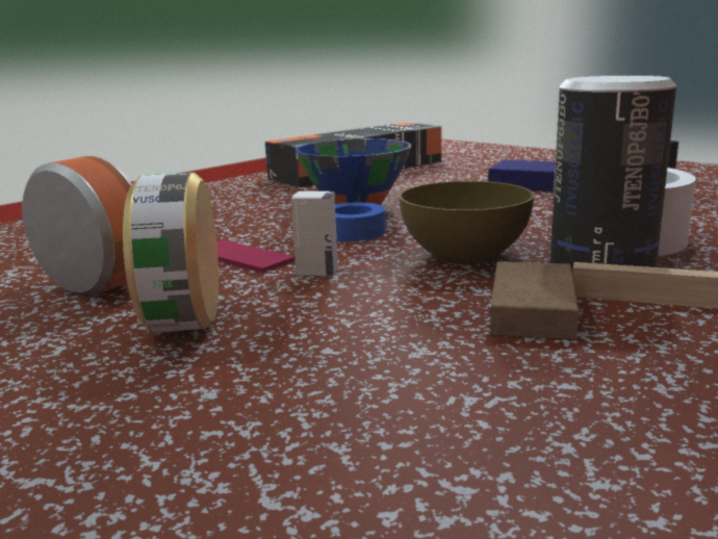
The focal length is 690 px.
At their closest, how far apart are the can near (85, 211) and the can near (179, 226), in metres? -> 0.018 meters.
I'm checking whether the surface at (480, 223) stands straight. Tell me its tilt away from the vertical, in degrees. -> 8°.
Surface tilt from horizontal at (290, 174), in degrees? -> 90°.
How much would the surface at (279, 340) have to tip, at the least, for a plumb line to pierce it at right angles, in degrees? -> 0°.
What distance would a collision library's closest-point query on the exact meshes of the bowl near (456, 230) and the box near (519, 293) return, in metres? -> 0.027 meters.
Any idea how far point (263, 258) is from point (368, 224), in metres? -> 0.092 meters.
